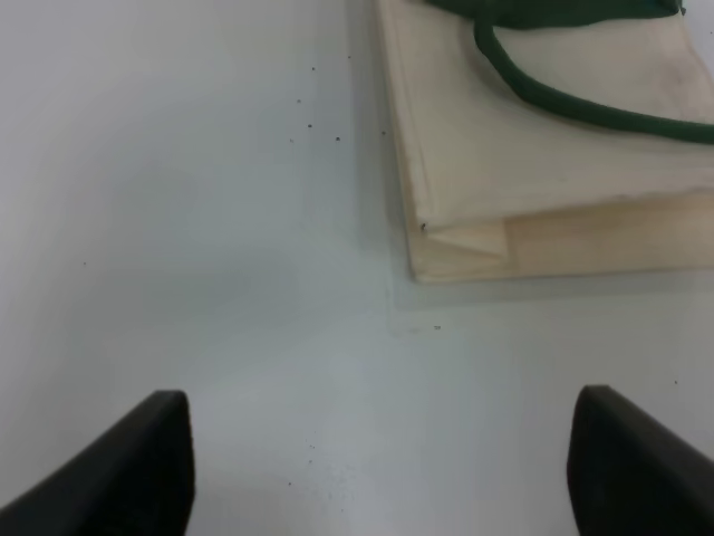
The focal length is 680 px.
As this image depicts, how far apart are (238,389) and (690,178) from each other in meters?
0.290

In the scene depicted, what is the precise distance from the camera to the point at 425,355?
1.319ft

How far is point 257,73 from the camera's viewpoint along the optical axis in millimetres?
541

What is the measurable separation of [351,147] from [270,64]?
0.368 ft

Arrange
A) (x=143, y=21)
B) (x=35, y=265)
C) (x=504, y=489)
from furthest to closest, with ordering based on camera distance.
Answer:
(x=143, y=21), (x=35, y=265), (x=504, y=489)

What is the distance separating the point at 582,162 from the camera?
41.6 centimetres

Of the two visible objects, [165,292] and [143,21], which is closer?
[165,292]

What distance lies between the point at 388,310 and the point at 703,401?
18.4 centimetres

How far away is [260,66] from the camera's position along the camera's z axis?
545 mm

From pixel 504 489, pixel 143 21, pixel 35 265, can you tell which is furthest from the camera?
pixel 143 21

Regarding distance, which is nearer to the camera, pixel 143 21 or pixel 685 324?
pixel 685 324

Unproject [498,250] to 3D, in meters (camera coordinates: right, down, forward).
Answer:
(0.086, -0.008, 0.411)

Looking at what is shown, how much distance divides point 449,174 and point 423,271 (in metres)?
0.063

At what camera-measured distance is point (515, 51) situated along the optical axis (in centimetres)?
51.0

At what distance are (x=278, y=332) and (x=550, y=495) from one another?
17.7 cm

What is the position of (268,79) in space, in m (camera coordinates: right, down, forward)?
(-0.069, -0.145, 0.537)

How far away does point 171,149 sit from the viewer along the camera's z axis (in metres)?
0.496

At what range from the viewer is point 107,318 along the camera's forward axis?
421mm

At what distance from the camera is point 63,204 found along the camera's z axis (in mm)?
471

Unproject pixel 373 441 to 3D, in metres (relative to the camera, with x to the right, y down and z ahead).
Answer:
(0.010, 0.098, 0.374)

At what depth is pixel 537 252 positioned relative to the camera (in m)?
0.428

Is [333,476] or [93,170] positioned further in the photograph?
[93,170]

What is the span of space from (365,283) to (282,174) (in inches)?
4.25
